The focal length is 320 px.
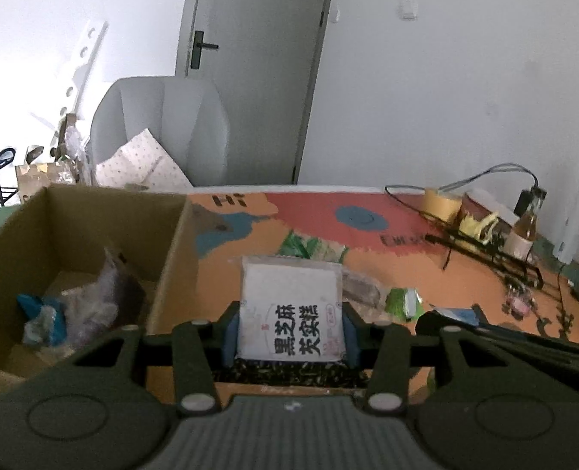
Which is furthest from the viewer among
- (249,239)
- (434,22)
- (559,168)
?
(434,22)

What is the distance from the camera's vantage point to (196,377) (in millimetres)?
69

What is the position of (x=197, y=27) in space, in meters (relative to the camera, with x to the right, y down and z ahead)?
(-0.530, -1.188, 1.490)

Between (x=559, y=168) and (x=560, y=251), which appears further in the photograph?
(x=559, y=168)

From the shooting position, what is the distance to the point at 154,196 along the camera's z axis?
0.865ft

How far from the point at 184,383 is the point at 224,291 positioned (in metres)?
0.261

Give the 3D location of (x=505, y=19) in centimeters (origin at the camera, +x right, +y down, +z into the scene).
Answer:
(68.3, -68.2, 65.4)

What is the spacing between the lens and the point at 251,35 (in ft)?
5.337

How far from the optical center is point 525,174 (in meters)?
0.720

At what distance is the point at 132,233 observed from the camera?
0.274m

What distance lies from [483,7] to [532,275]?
2.979 ft

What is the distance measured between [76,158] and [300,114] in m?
1.409

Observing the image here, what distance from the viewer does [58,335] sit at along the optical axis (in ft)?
0.631

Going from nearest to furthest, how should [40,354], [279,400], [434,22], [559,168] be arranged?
[279,400], [40,354], [559,168], [434,22]

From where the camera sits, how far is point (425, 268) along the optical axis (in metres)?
0.423

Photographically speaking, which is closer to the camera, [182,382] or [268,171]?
[182,382]

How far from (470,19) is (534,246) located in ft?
2.642

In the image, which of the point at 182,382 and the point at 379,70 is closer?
the point at 182,382

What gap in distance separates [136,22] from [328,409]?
197.7 cm

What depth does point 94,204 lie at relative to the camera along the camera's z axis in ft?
0.823

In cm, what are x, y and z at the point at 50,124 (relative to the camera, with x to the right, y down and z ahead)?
(-129.2, -59.2, 128.2)

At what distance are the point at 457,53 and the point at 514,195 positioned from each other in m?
0.545

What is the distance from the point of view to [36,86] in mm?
1242
